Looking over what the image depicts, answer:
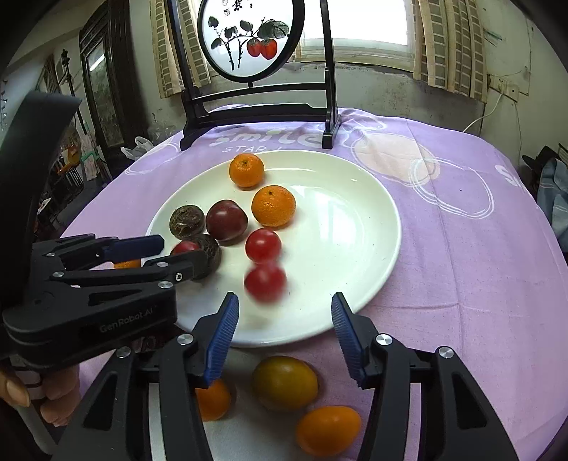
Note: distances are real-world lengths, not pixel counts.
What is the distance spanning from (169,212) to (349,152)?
28.9cm

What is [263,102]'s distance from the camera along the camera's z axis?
3.310ft

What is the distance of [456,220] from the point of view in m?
0.206

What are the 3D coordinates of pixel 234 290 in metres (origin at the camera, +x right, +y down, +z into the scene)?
(-0.042, 0.051, 0.179)

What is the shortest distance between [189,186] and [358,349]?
26.8 cm

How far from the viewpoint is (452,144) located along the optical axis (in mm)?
332

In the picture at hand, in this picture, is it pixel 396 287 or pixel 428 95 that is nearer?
pixel 396 287

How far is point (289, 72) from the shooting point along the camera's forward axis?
2.815ft

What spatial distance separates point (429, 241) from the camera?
19.6 cm

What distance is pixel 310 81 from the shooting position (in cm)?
86.3

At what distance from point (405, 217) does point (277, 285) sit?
16.9cm

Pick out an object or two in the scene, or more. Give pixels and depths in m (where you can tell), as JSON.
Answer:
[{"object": "plate", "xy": [356, 230], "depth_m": 0.209}, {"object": "yellow-green fruit", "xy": [284, 382], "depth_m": 0.103}, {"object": "round painted screen", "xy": [248, 36]}]

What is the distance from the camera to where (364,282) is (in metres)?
0.154

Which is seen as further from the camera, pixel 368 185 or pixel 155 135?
pixel 155 135

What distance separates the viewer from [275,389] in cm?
10.2

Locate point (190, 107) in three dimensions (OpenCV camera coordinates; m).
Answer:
(-0.233, -0.310, 0.456)

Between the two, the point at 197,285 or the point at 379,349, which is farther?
the point at 197,285

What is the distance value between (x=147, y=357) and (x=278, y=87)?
463 mm
